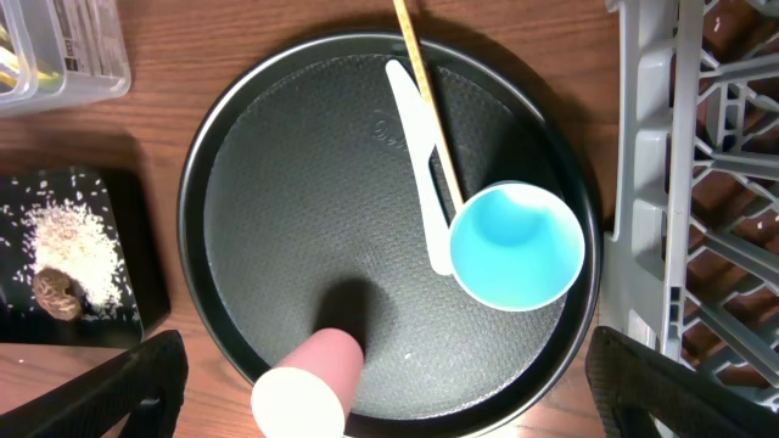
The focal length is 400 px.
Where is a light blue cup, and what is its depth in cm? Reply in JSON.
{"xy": [517, 236], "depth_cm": 29.8}
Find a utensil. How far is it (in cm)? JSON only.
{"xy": [412, 108], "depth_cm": 30.0}
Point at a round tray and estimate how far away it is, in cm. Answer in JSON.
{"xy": [301, 237], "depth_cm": 35.7}
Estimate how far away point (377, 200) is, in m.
0.33
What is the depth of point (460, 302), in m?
0.33
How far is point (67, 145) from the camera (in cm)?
40.5
